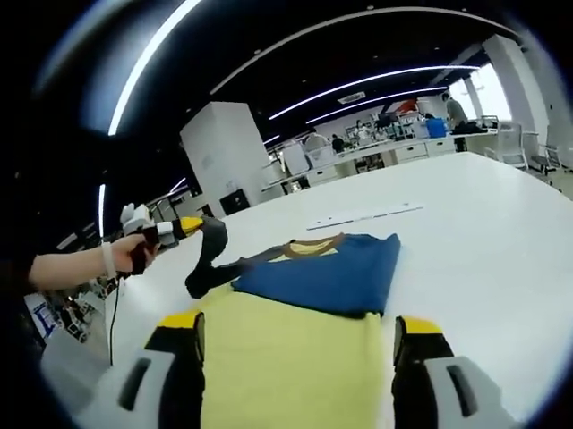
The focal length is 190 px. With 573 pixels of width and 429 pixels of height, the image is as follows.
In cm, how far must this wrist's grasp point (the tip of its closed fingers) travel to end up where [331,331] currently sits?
8.0

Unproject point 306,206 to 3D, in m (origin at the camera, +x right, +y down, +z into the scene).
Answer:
(0.037, -0.088, 0.737)

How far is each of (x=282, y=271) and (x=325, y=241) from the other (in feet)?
0.354

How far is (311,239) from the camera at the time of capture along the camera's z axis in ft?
1.400

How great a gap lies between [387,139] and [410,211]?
5429mm

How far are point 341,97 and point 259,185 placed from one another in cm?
438.1

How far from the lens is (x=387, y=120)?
459.0cm

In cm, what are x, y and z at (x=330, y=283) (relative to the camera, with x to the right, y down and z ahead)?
(4.6, 7.6, 24.9)

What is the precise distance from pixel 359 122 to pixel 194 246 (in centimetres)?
603.4

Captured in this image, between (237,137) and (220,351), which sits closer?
(220,351)

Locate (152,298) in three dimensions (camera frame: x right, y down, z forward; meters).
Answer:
(-0.457, 0.223, 0.437)

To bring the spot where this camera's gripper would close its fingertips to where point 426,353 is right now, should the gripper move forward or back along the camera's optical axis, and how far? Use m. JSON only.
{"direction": "back", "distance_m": 0.073}

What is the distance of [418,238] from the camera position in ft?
0.853

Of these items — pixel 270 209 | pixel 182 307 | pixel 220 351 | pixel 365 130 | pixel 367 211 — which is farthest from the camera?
pixel 365 130

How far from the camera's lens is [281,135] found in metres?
5.674

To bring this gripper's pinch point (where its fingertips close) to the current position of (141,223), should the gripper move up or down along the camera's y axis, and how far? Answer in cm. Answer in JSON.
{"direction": "up", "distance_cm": 6.4}

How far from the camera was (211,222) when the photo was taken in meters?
0.350

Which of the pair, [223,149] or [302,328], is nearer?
[302,328]

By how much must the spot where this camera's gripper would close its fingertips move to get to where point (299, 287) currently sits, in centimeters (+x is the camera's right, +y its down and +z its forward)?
(-0.8, 3.2, 14.1)

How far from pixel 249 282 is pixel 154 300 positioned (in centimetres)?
37.7

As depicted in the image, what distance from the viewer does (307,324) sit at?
0.657 feet

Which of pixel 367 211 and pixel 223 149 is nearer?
pixel 367 211

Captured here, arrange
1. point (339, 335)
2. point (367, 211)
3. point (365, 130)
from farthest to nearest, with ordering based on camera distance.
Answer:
1. point (365, 130)
2. point (367, 211)
3. point (339, 335)

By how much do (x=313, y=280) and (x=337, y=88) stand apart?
197.76 inches

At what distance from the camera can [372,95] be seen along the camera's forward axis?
14.920 feet

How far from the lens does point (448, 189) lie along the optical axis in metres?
0.359

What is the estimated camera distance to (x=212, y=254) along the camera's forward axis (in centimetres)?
35.0
